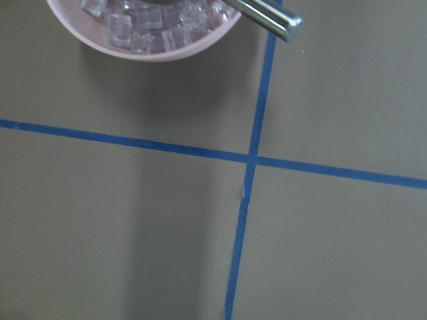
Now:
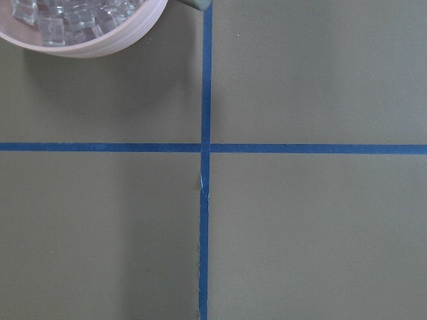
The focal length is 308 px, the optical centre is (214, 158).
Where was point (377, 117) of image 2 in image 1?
out of view
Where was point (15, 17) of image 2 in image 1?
[82, 8]
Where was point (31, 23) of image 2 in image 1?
[97, 14]
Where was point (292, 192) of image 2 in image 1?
[330, 214]
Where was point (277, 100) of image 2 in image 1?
[330, 122]
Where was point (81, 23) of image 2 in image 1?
[149, 23]
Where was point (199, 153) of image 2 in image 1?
[245, 164]
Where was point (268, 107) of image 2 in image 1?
[320, 128]
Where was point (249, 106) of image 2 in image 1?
[302, 124]
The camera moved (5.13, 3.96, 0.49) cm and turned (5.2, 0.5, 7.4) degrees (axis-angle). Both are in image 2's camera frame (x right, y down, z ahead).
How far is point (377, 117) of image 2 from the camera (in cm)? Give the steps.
In image 1: out of view, so can't triangulate
Depth by eye ≈ 33.1 cm
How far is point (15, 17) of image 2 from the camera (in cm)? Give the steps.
In image 1: (82, 8)
Lens distortion: small
With the camera's turn undone = (82, 8) rotated by (-5.2, -0.5, -7.4) degrees = (68, 58)
Parallax in x = 68 − 15 = 53 px
Pixels from centre = 68 − 214 = -146 px
Depth = (focal length × move right − pixels from centre × move ahead) / parallax = (308 × 5.13 − (-146) × 0.49) / 53 = (1580.04 − (-71.54)) / 53 = 1651.58 / 53 = 31.2 cm
